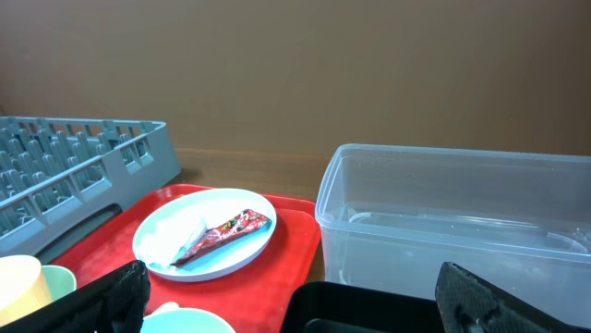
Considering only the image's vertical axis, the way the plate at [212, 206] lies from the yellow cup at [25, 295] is up.
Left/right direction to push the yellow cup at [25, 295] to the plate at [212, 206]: right.
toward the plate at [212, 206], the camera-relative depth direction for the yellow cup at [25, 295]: farther
